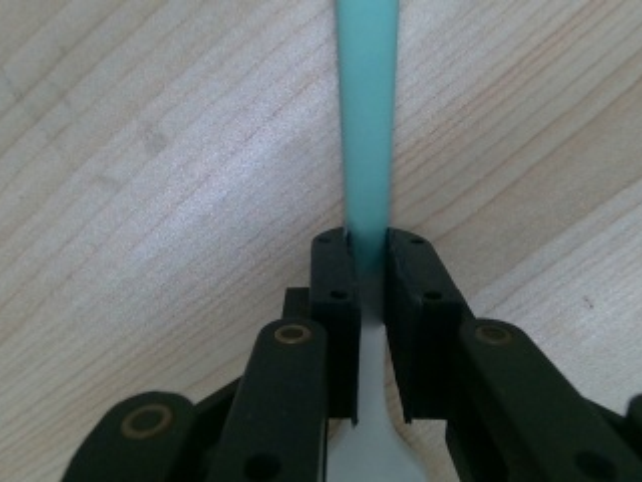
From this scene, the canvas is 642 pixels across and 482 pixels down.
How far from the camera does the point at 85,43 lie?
106mm

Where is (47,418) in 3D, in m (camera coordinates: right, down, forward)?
(-0.077, 0.050, 0.121)

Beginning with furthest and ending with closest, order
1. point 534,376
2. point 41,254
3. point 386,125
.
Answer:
point 41,254 > point 386,125 > point 534,376

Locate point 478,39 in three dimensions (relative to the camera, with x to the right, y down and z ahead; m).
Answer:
(0.037, -0.048, 0.103)

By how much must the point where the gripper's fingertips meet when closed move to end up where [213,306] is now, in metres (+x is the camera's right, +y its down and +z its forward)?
(-0.038, 0.010, 0.001)

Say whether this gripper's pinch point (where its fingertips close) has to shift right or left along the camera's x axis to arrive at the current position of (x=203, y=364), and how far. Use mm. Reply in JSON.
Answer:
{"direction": "left", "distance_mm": 42}

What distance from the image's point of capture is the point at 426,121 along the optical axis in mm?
106

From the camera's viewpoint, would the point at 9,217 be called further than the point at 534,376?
Yes

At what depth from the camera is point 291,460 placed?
4.8cm

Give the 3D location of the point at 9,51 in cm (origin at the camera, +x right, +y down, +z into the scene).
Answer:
(-7.7, -4.7, 10.6)

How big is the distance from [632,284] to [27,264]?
157 millimetres

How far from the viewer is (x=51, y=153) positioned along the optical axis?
11.0 cm

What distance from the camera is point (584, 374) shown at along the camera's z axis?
11.3 centimetres

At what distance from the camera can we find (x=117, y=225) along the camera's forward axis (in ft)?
0.368

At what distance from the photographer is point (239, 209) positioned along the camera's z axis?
111mm

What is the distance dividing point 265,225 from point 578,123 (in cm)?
8.1

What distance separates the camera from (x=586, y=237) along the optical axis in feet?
0.355

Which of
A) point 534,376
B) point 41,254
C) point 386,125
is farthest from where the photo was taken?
point 41,254

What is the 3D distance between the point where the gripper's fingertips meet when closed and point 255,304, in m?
0.029

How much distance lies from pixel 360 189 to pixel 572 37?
64mm

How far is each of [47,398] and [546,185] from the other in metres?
0.144

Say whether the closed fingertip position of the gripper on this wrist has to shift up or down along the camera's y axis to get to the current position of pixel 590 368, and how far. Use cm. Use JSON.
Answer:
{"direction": "down", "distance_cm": 2.6}

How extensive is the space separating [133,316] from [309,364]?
0.235ft

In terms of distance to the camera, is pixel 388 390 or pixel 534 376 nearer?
pixel 534 376

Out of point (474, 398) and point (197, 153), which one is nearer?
point (474, 398)

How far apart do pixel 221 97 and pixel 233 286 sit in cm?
4.7

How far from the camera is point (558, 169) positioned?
4.18 inches
